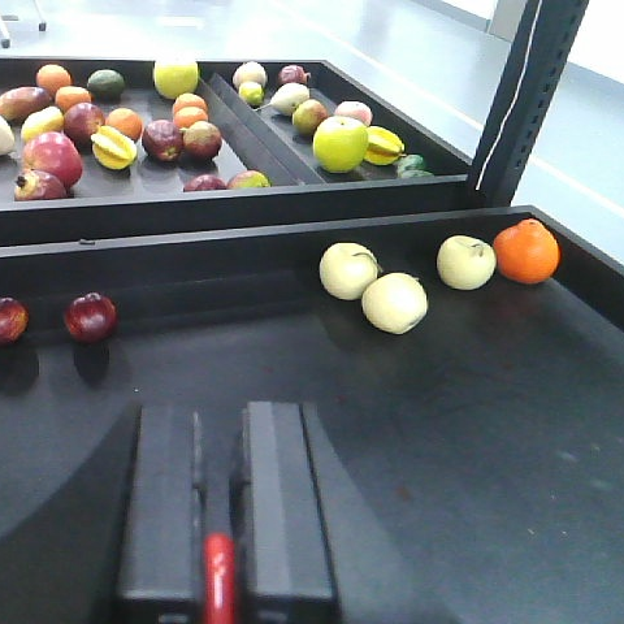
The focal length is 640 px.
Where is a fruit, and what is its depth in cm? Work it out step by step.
Position in the image: (527, 250)
Opposite edges: (513, 226), (539, 281)
Apparent size = √((539 − 513)² + (281 − 226)²) = 61 px
Actual size ≈ 9.1 cm
Depth = focal length × actual size ÷ apparent size = 640 × 9.1 ÷ 61 = 95.5 cm
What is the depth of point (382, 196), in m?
1.084
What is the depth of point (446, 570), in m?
0.581
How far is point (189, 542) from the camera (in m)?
0.081
